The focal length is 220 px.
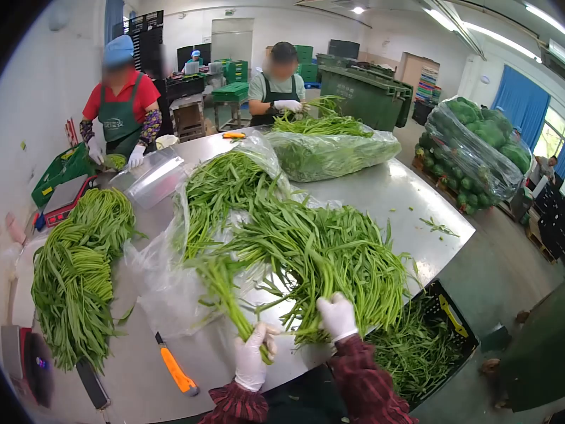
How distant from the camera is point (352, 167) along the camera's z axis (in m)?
0.96

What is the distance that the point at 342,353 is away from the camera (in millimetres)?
322

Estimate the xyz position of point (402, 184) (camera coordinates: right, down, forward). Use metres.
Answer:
(0.601, -0.147, 0.973)

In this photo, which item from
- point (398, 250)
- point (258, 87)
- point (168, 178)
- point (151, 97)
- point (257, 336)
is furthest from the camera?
point (258, 87)

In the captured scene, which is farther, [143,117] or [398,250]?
[143,117]

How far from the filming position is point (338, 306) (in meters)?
0.37

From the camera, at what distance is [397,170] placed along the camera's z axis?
1067 mm

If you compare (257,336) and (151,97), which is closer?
(257,336)

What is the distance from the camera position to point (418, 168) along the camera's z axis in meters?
2.78

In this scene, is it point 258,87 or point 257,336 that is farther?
point 258,87

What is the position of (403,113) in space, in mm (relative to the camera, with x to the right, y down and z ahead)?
(1710, -1456, 2553)

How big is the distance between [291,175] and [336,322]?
66.0 centimetres

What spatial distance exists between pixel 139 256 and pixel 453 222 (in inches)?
51.17

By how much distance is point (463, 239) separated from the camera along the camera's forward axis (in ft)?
2.38

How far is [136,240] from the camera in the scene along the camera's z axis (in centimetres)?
69.6

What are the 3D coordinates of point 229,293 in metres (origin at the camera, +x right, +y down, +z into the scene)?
(-0.094, 0.141, 0.354)

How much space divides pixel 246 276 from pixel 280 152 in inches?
21.70

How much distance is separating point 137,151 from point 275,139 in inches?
32.12

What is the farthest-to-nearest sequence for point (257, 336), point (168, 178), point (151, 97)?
point (151, 97), point (168, 178), point (257, 336)

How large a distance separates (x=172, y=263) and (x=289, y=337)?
1.316 ft

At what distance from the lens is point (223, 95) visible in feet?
7.98

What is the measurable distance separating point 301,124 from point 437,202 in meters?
0.84

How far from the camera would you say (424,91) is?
492.7 cm
